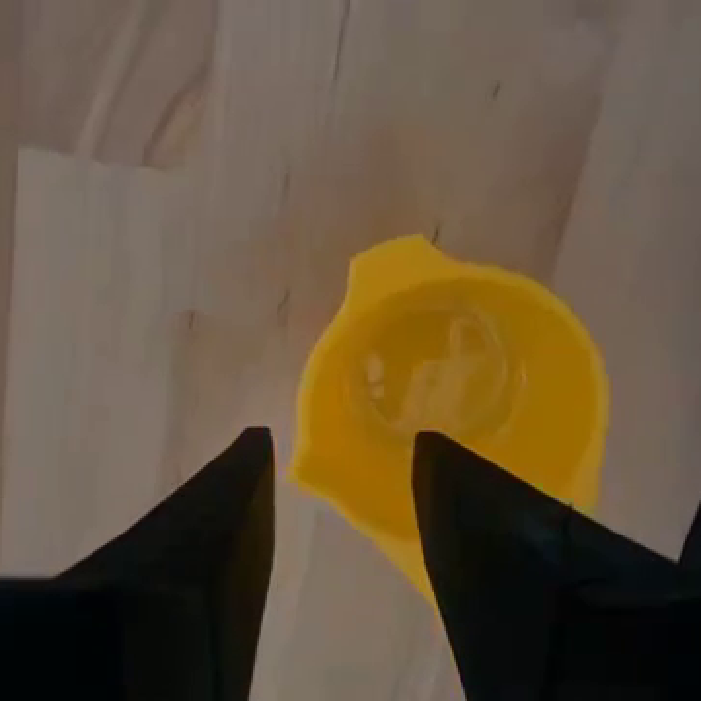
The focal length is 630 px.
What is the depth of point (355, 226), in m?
0.161
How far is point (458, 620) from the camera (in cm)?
8.6
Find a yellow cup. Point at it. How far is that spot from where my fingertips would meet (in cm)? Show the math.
Where the fingertips would meet: at (356, 467), depth ≈ 11.0 cm
Yellow cup: at (452, 353), depth ≈ 14.6 cm
Ahead = object depth - fingertip depth = 14.6 - 11.0 = 3.6 cm
Right of the fingertips ≈ 2.6 cm
Down from the fingertips ≈ -2.0 cm
Distance = √(ahead² + right² + down²) = √(3.6² + 2.6² + (-2.0)²) = 4.9 cm
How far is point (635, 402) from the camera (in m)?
0.170
